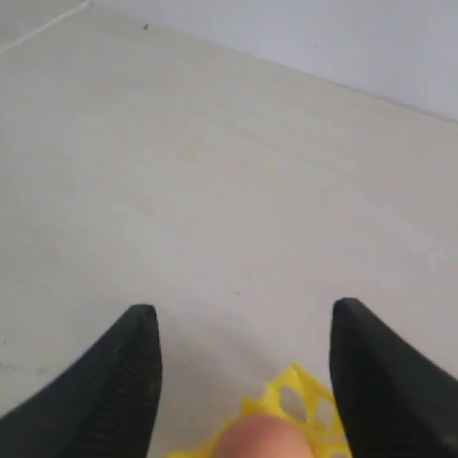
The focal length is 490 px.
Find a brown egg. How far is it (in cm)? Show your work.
Pixel: (257, 435)
Endpoints: (221, 436), (304, 436)
Size in pixels = 304 - 221 = 83 px
Actual size ~ 3.4 cm
Depth = focal length * actual size / size in pixels = 490 * 3.4 / 83 = 20.1 cm
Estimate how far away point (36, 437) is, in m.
0.066
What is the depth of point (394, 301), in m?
0.304
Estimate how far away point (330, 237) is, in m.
0.341
